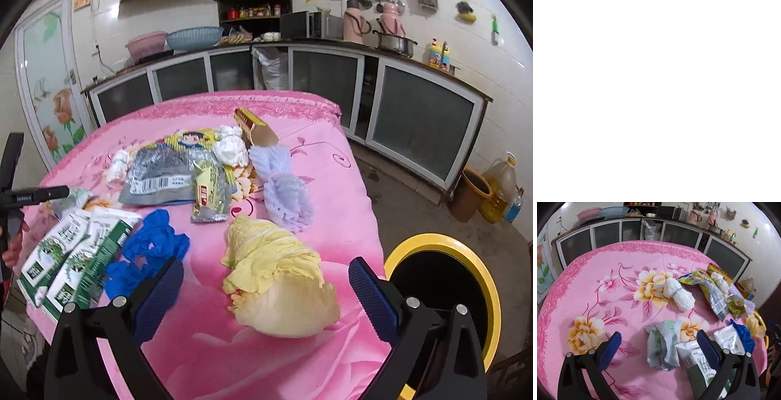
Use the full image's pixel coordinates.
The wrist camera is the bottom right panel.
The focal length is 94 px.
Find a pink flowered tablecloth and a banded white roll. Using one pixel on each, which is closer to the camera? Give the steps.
Pink flowered tablecloth: at (598, 266), depth: about 25.7 cm
Banded white roll: at (679, 294), depth: about 19.0 cm
Compare the depths: 19.0 < 25.7
Closer to the camera: banded white roll
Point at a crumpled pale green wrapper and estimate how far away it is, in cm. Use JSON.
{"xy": [663, 348], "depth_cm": 10.7}
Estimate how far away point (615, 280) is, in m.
0.228
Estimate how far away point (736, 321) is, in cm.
21.7
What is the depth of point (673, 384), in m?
0.109
